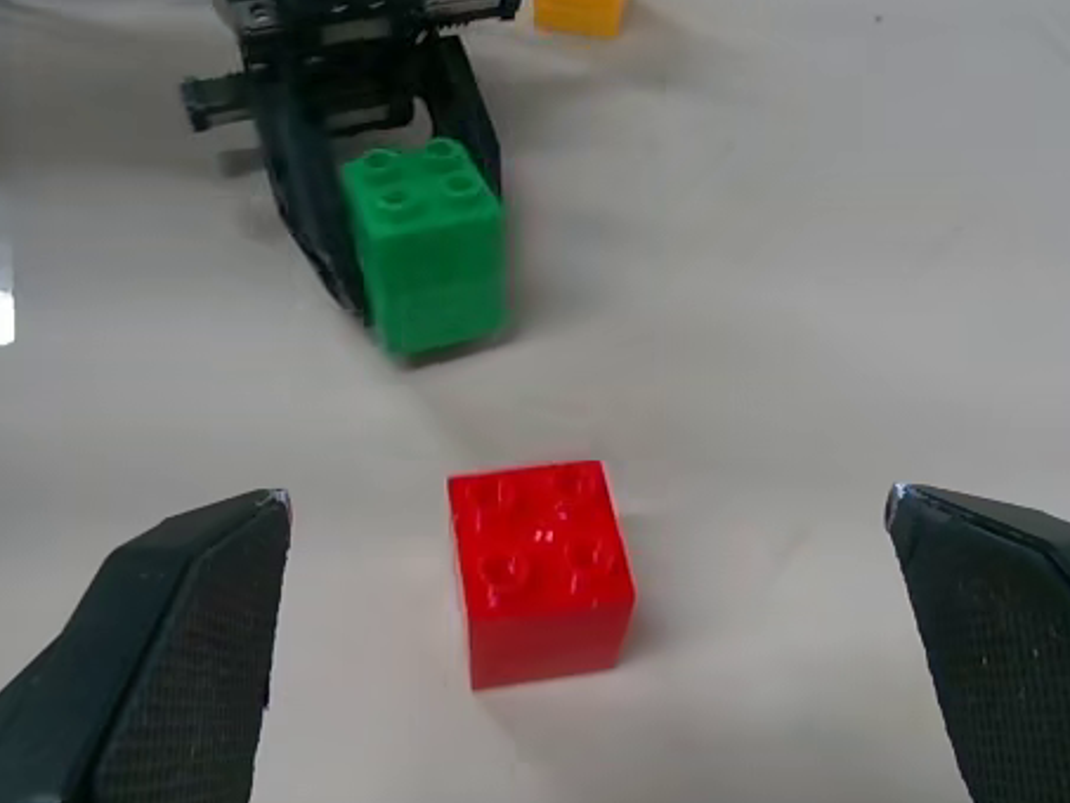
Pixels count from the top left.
Judging by the image, how wide do you think the small green plastic cube at x=428, y=220 is?
Answer: Best guess: 3.1 centimetres.
What's the camera's distance to the small green plastic cube at x=428, y=220?
Answer: About 18.9 centimetres from the camera.
the red cube at x=544, y=570 how wide
Answer: Around 2.6 centimetres across.
